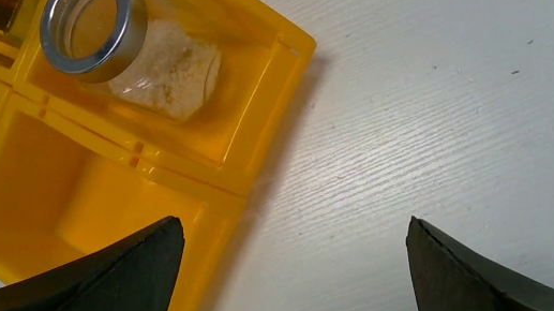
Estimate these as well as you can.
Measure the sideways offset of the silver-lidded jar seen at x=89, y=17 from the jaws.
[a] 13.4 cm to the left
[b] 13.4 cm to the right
a

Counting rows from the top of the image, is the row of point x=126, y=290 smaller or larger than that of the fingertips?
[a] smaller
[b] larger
b

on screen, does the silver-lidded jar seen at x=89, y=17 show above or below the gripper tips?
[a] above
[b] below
a

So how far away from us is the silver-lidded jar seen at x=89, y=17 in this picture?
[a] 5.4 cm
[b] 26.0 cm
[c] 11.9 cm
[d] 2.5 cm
b

